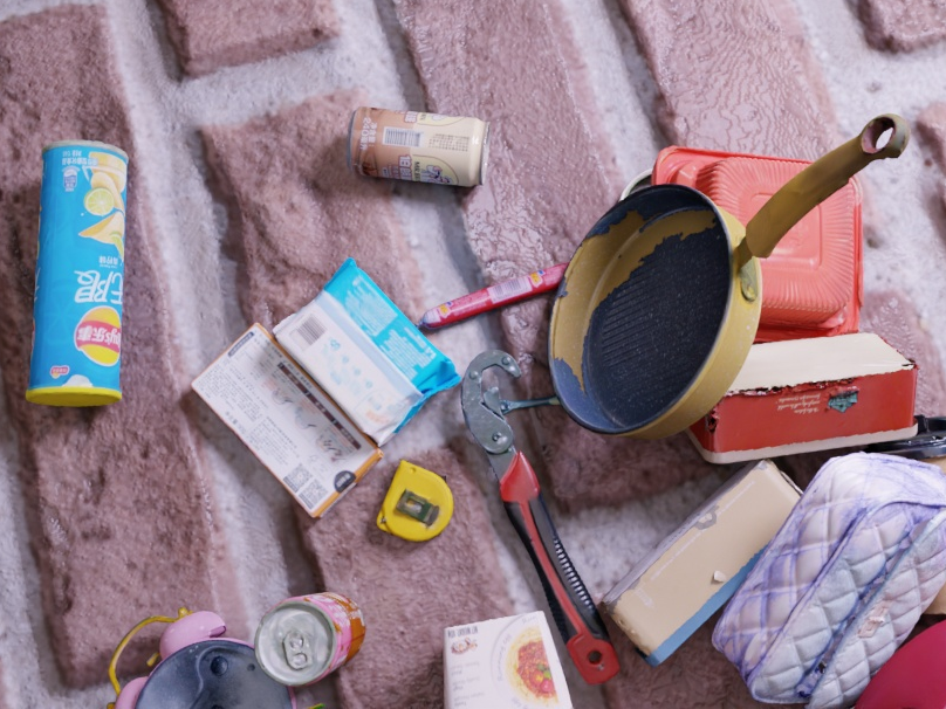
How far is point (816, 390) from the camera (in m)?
0.79
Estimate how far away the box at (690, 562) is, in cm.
81.3
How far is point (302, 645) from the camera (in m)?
0.74
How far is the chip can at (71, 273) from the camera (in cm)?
88.1
